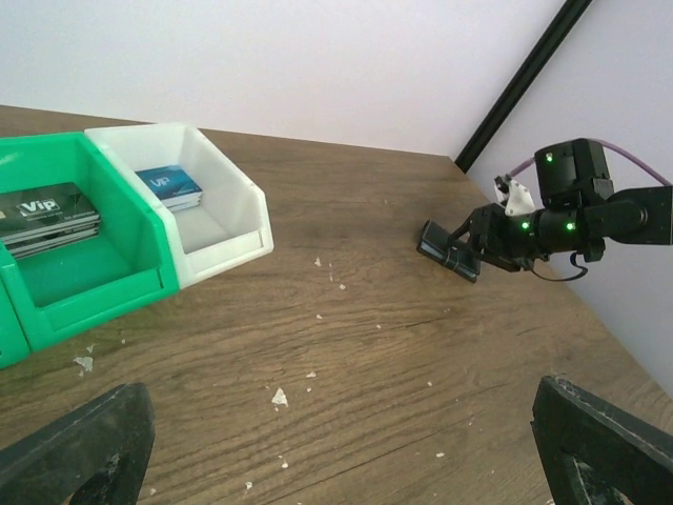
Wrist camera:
Give me the range from the camera to the spot at (562, 248). Use mm.
Answer:
486
The spot at (202, 316) vs the spot at (284, 134): is the first one nearer the camera?
Answer:
Yes
Camera distance of the spot at (439, 46) (mm)?
Answer:
719
